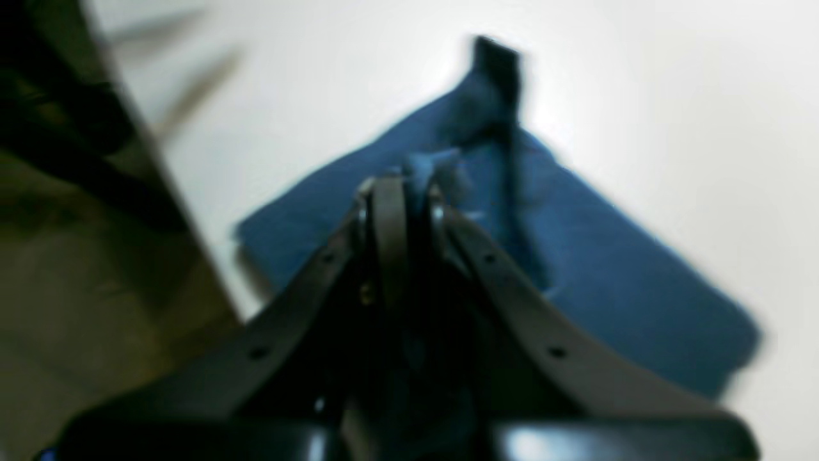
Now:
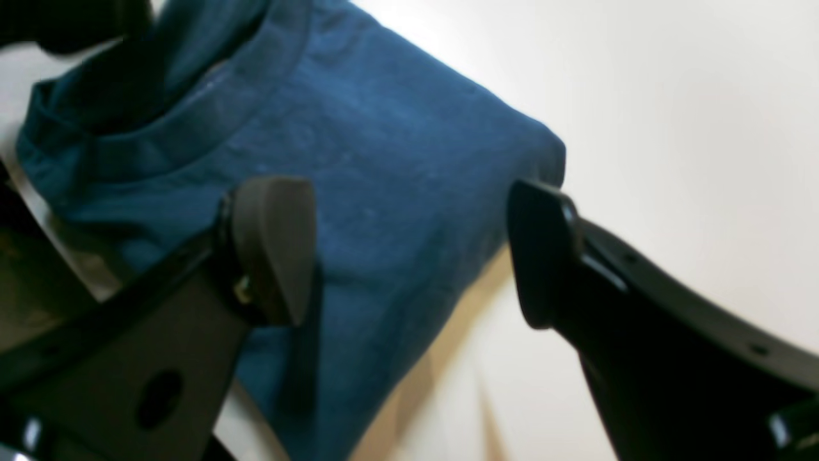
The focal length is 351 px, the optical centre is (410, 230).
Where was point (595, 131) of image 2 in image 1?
[762, 294]
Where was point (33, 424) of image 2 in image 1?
on the gripper
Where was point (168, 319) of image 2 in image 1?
on the gripper
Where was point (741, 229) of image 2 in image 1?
out of view
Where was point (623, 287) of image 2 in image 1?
on the gripper
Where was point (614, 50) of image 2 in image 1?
[790, 210]
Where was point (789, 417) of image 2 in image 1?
on the gripper
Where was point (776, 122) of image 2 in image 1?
out of view
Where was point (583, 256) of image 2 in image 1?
on the gripper
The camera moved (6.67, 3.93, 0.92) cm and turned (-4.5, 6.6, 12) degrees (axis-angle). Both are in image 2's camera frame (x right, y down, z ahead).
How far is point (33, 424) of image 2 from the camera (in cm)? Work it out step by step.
Match in image 1: it moves with the camera, so can't triangulate
Estimated depth ≈ 4.0 cm
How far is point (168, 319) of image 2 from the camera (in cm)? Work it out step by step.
Match in image 1: it moves with the camera, so can't triangulate
Estimated depth ≈ 6.1 cm
